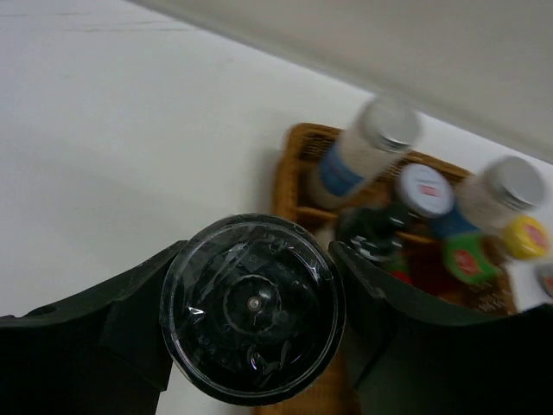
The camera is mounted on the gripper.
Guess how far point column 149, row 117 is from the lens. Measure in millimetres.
414 mm
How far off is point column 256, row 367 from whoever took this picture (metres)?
0.108 m
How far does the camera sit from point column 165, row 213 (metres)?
0.366 m
